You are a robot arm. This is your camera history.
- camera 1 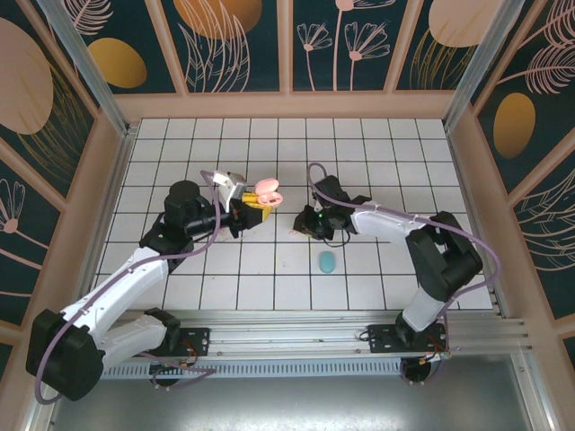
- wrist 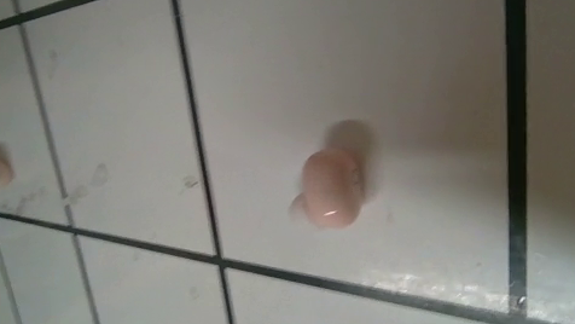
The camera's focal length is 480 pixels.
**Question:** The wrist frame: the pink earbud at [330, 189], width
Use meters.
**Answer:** 0.019 meters.

